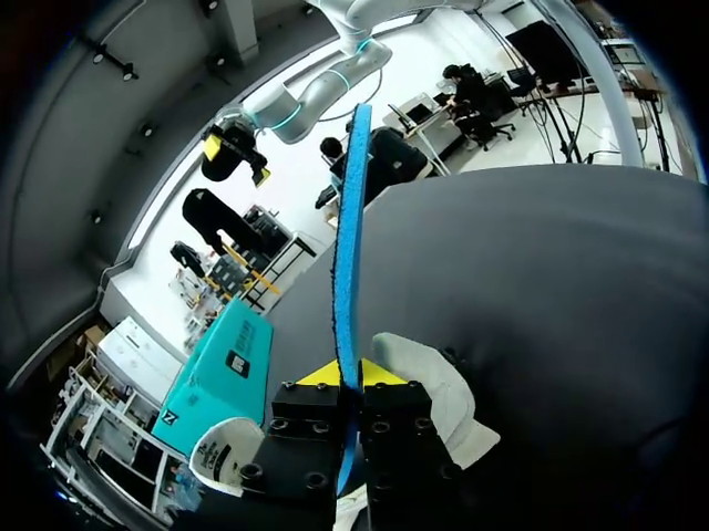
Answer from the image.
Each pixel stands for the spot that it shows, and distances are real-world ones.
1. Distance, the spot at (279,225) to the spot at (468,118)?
approximately 112.3 inches
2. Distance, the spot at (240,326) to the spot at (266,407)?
approximately 9.6 inches
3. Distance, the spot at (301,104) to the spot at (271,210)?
approximately 104.0 inches
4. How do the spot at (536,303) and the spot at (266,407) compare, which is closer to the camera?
the spot at (536,303)
